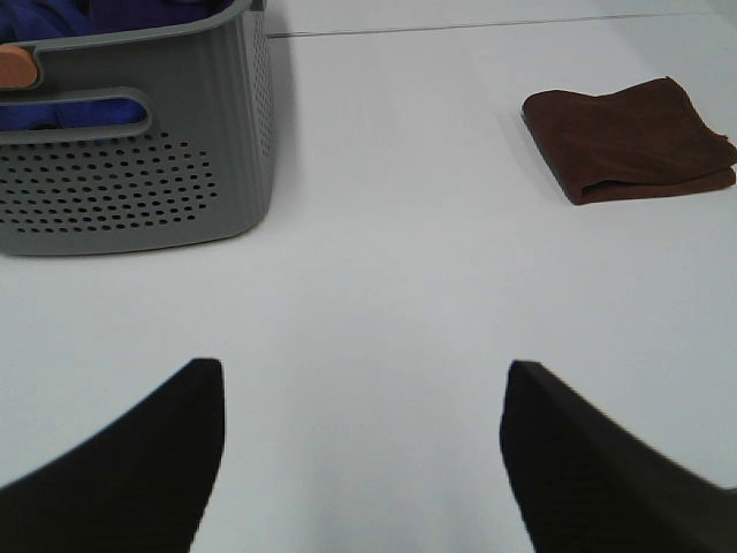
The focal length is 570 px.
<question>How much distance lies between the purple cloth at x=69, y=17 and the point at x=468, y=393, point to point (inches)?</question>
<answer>18.0 in.</answer>
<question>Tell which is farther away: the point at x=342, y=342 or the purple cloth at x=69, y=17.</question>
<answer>The purple cloth at x=69, y=17.</answer>
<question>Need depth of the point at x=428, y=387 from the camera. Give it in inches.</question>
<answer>15.5 in.</answer>
